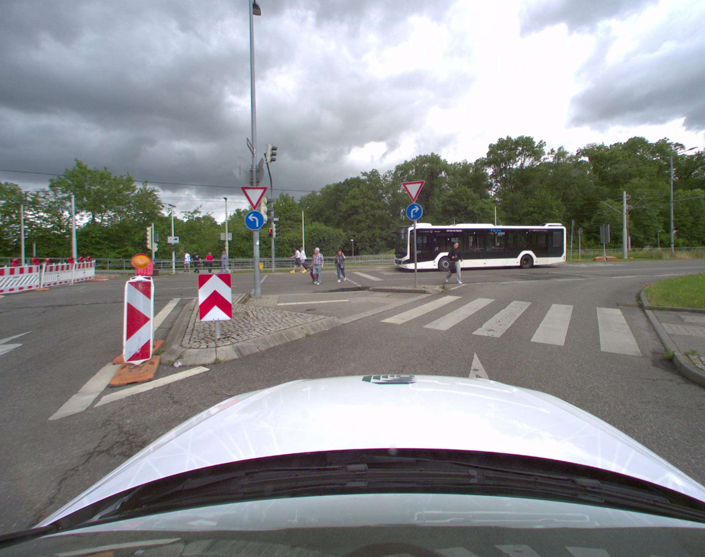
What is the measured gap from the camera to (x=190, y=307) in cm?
828

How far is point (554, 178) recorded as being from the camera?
57616 mm

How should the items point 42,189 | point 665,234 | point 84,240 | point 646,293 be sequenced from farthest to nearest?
1. point 665,234
2. point 42,189
3. point 84,240
4. point 646,293

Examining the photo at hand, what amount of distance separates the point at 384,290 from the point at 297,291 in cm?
322

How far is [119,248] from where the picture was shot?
35.8 meters

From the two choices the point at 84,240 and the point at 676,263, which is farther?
the point at 84,240

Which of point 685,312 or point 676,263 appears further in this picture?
point 676,263

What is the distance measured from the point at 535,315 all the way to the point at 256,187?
8.57m

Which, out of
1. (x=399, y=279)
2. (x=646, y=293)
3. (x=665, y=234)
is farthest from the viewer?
(x=665, y=234)

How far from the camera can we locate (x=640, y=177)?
49106mm

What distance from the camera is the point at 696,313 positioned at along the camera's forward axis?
20.9 ft

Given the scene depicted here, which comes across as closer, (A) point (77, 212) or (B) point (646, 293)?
(B) point (646, 293)

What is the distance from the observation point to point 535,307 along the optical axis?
309 inches

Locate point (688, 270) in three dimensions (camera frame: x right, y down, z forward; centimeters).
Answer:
(1934, -42, 1659)

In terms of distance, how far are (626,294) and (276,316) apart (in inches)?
411

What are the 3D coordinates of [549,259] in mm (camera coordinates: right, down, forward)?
(13663, -1241, 20886)

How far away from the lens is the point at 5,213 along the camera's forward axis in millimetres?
32372

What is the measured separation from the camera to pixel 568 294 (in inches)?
379

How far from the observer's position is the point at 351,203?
6311cm

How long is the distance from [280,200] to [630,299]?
64836 mm

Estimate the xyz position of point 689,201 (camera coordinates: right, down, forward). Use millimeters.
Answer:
(60078, -13259, 50477)

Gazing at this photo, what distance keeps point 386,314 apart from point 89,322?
21.9 feet

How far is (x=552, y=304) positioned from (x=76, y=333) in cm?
1070
